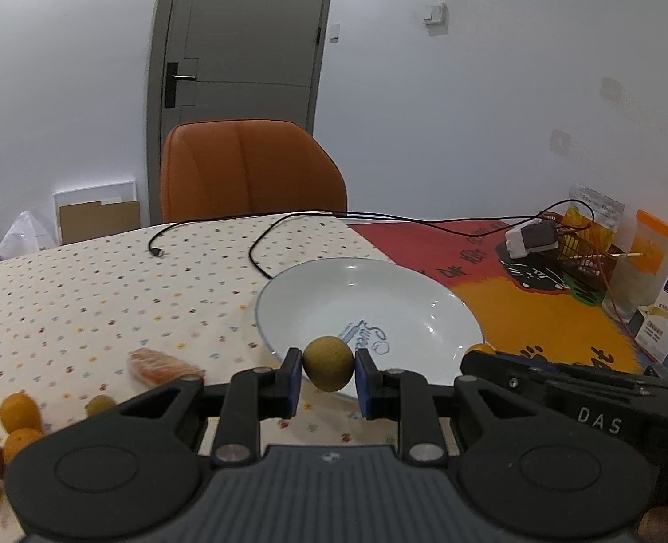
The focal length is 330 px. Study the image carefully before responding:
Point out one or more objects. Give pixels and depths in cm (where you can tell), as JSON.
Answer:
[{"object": "round olive-brown fruit", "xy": [328, 369], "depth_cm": 12.9}, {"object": "white plate", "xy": [405, 293], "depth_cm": 34.5}, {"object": "black cable", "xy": [251, 253]}, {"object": "jar", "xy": [644, 257]}, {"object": "peeled citrus segment", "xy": [163, 366], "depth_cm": 21.6}, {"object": "charger", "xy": [531, 239], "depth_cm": 51.6}]

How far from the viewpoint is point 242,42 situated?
1256 mm

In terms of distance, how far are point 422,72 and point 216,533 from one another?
119.1cm

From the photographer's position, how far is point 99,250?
379 mm

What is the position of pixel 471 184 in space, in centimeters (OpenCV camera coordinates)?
(39.6, -25.2, 87.5)

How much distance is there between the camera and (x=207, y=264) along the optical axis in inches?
15.08

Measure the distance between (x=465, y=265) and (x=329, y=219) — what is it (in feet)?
0.788

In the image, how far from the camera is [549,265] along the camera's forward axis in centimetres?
55.0

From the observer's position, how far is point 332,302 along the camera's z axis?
33.2cm

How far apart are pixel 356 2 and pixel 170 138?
1.227 metres

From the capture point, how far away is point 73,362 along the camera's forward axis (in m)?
0.212

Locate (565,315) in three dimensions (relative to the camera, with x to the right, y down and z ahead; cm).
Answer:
(34.0, 6.3, 39.6)

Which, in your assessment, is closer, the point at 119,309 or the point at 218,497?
the point at 218,497

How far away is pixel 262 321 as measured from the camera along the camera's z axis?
250 millimetres

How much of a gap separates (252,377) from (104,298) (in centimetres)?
29.7

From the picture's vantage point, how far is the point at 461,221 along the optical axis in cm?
66.8

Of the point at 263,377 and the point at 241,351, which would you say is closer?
the point at 263,377

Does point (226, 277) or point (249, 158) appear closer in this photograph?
point (226, 277)
